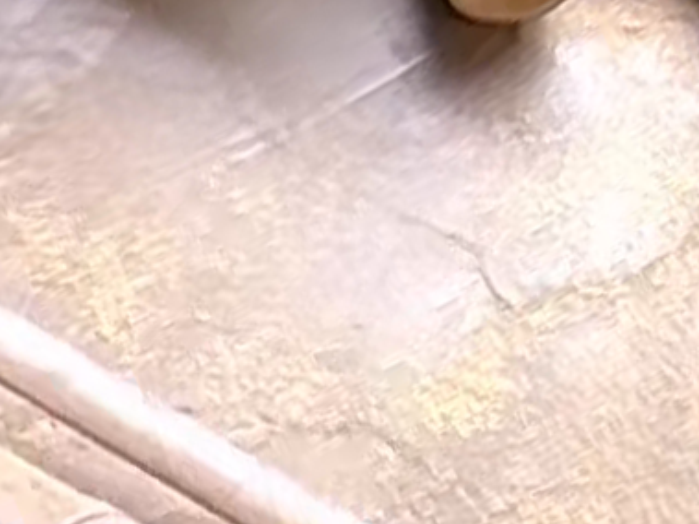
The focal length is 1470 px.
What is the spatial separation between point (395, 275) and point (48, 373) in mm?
176

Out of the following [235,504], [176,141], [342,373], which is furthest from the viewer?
[176,141]

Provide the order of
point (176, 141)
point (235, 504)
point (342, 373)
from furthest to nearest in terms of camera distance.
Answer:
point (176, 141) → point (342, 373) → point (235, 504)

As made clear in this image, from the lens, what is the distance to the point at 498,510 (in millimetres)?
657

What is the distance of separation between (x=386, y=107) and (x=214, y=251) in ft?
0.422

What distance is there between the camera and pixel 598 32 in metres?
0.810

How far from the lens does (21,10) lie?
0.810m

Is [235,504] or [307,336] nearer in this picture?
[235,504]

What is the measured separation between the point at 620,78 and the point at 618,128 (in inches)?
1.42

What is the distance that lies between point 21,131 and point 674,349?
1.141 feet

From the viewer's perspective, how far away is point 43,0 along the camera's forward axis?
0.814 m

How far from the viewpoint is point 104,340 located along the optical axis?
69.5cm

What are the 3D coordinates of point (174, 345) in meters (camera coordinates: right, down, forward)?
(-0.082, 0.039, 0.696)

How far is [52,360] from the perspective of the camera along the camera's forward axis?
0.647 meters

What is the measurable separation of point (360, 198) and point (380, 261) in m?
0.041

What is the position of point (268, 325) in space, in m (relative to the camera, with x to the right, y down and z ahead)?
(-0.038, 0.030, 0.701)

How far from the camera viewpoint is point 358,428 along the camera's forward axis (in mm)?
676

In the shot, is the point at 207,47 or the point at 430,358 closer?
the point at 430,358

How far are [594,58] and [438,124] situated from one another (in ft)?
0.324

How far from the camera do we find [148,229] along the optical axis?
28.75 inches

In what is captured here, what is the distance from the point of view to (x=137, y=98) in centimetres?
77.6

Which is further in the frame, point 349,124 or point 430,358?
point 349,124

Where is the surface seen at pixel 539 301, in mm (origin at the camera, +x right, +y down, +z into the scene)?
(93, 19, 715)
